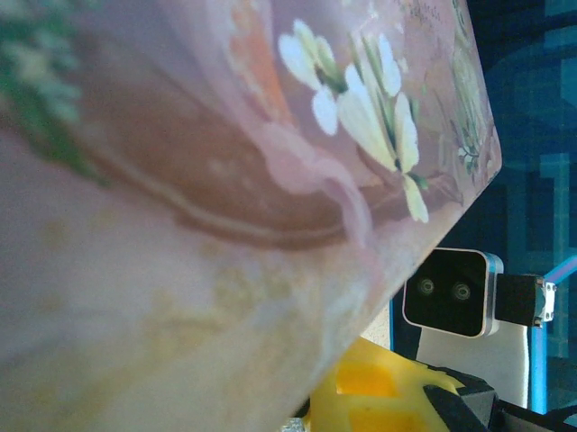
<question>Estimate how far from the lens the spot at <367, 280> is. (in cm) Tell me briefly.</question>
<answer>The spot at <367, 280> appears at a camera distance of 6.7 centimeters.</answer>
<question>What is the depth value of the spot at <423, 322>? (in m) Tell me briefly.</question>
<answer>In this image, the depth of the spot at <423, 322> is roughly 0.177 meters.</answer>
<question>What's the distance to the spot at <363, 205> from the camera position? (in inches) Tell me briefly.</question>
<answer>Relative to the camera, the spot at <363, 205> sits at a depth of 2.7 inches.</answer>
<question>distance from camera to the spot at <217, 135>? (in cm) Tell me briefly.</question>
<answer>The range from the camera to the spot at <217, 135> is 4.6 centimeters.</answer>
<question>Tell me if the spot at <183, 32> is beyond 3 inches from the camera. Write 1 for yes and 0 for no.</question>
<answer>0</answer>
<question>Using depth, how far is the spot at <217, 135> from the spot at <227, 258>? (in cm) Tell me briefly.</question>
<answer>The real-world distance between the spot at <217, 135> and the spot at <227, 258> is approximately 1.6 centimeters.</answer>
